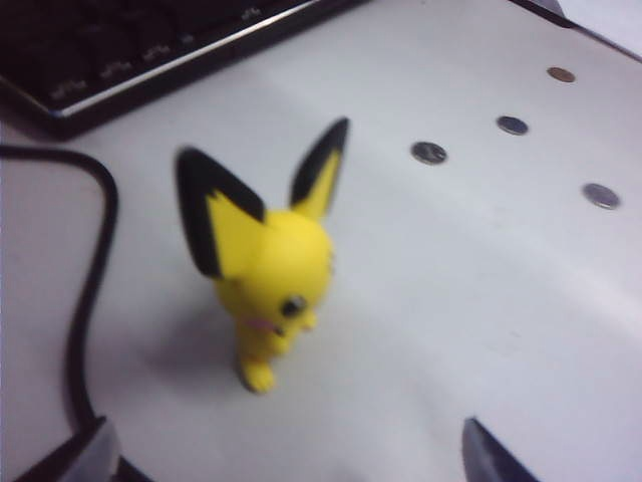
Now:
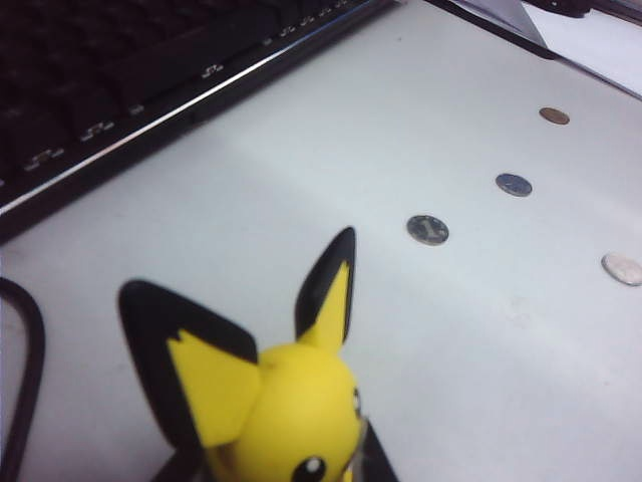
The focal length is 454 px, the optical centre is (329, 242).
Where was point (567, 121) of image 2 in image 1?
[573, 79]
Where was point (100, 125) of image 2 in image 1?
[159, 47]
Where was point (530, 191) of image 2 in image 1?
[526, 131]
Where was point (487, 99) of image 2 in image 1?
[498, 57]
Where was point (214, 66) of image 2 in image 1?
[252, 9]
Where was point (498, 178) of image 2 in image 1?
[498, 119]
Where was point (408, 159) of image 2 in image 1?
[419, 99]
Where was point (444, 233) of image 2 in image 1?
[443, 156]
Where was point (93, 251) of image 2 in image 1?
[152, 145]
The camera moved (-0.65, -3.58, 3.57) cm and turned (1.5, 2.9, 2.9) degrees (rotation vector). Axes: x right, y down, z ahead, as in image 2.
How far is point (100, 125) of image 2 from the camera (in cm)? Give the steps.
Match in image 1: (159, 47)
Lens distortion: small
Corrected for the turn = (159, 47) rotated by (-1.5, -2.9, -2.9) degrees = (125, 66)
Shift in y = 66 - 125 = -59 px
Pixels from centre = 66 - 242 = -176 px
Depth = (focal length × move down - pixels from centre × move ahead) / shift = (454 × (-3.58) - (-176) × 3.57) / (-59) = (-1625.32 - (-628.32)) / (-59) = -997 / (-59) = 16.9 cm
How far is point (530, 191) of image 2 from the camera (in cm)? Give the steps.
Match in image 1: (526, 131)
Lens distortion: small
Corrected for the turn = (526, 131) rotated by (-1.5, -2.9, -2.9) degrees = (493, 137)
Shift in y = 137 - 191 = -54 px
Pixels from centre = 137 - 242 = -105 px
Depth = (focal length × move down - pixels from centre × move ahead) / shift = (454 × (-3.58) - (-105) × 3.57) / (-54) = (-1625.32 - (-374.85)) / (-54) = -1250.47 / (-54) = 23.2 cm
